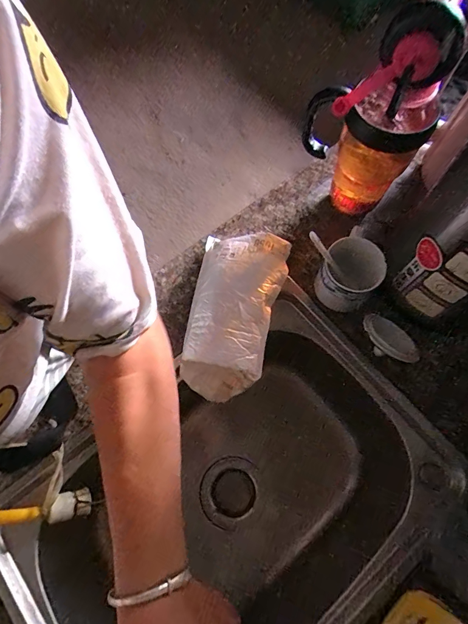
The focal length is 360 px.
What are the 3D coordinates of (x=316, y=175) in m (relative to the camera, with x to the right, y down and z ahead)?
(0.145, -0.239, 0.637)

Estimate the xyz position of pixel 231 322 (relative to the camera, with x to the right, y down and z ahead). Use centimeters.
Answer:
(-0.4, 1.4, 47.1)

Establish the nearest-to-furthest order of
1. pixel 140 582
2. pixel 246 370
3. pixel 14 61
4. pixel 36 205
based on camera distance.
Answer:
pixel 14 61
pixel 36 205
pixel 140 582
pixel 246 370

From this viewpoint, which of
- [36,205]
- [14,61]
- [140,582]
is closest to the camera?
[14,61]

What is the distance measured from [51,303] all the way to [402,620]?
1.464 ft

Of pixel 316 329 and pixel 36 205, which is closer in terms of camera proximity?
pixel 36 205

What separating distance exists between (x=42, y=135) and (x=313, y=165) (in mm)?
550

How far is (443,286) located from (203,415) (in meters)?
0.447

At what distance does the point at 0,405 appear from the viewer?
0.948ft

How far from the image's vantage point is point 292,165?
2.042 feet

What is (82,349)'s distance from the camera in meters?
0.268

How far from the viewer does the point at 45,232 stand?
0.183 metres

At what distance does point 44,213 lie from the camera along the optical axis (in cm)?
18.0

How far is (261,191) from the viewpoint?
0.600 m

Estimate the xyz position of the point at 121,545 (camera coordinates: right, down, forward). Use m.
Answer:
(-0.082, 0.170, 0.265)

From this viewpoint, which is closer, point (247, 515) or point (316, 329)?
point (316, 329)

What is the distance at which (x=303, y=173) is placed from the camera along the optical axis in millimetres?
636

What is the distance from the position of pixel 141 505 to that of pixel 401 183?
619 mm

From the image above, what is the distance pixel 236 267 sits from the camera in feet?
1.644

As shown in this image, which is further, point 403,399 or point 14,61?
point 403,399

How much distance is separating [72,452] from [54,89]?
0.446m

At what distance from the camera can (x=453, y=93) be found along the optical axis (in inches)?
25.94

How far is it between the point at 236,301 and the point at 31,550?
0.399 metres
